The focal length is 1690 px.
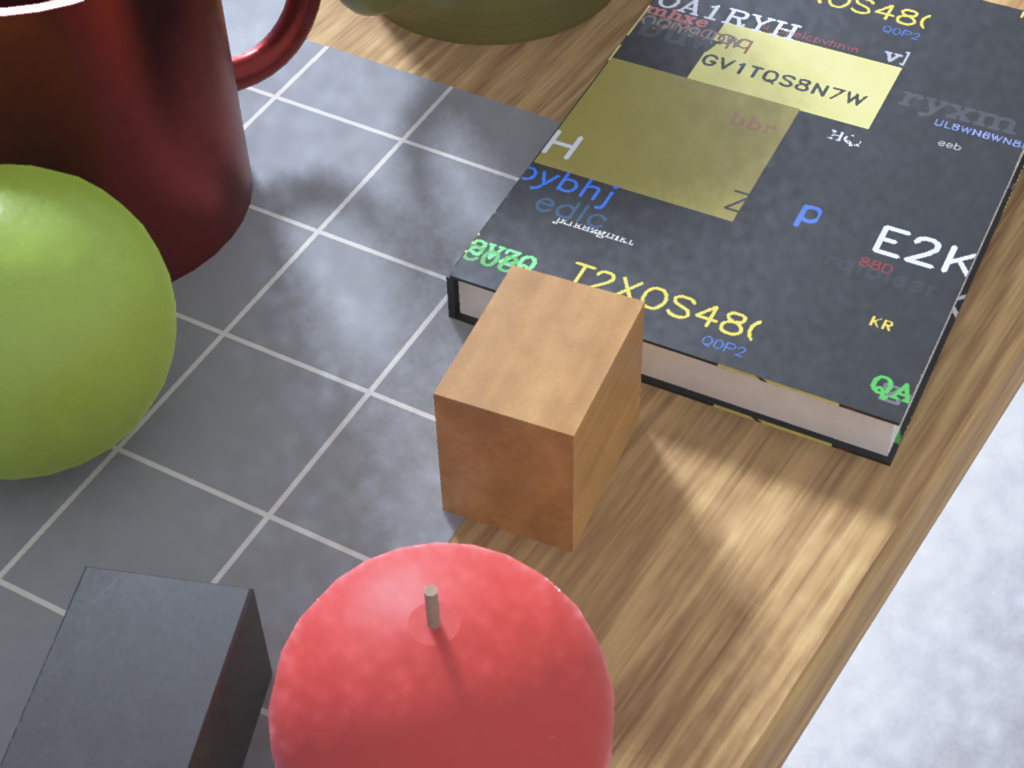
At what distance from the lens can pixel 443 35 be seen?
21.00 inches

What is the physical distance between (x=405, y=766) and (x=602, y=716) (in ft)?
0.134

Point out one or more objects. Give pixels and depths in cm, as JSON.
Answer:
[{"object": "block", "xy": [539, 406], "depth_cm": 37.2}]

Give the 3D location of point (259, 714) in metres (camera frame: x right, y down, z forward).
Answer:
(-0.055, 0.072, 0.367)

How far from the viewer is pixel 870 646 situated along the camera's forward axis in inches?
47.29

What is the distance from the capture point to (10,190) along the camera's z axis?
38.3 cm

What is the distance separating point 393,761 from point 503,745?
0.020 meters

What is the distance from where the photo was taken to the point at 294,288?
1.506 feet

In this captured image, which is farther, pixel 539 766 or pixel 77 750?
pixel 77 750

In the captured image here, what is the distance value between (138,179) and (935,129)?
220 millimetres

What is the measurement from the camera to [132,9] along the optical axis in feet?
1.318

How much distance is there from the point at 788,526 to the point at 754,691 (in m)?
0.047

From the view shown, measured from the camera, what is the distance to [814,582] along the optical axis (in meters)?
0.389

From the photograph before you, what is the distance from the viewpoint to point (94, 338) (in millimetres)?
376

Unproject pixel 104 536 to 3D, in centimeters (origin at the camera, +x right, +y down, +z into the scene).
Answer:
(-9.7, 3.6, 40.2)

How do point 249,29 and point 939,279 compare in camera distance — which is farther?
point 249,29

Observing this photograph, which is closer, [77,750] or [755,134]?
[77,750]

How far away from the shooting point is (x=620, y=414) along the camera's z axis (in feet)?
1.321
